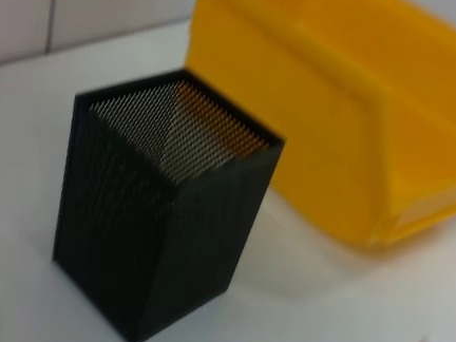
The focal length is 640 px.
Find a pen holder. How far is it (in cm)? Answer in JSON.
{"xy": [159, 240], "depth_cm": 27.5}
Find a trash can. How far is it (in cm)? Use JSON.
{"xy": [360, 111], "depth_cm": 36.5}
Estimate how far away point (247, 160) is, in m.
0.282
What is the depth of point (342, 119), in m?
0.378
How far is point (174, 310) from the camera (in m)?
0.324
